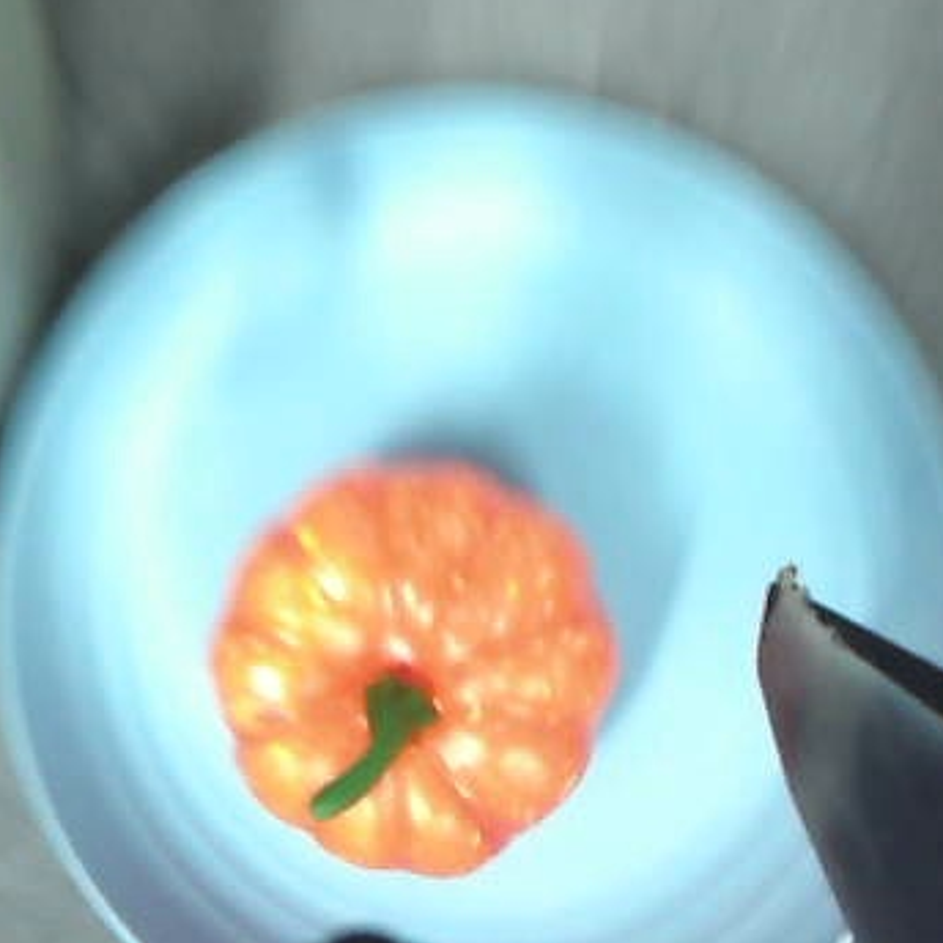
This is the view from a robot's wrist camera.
How wide must the gripper open to fit around the pumpkin at pixel x=409, y=656?
2.9 inches
Between the pumpkin at pixel x=409, y=656 and the plate at pixel x=544, y=272, what's closest to the camera?
The pumpkin
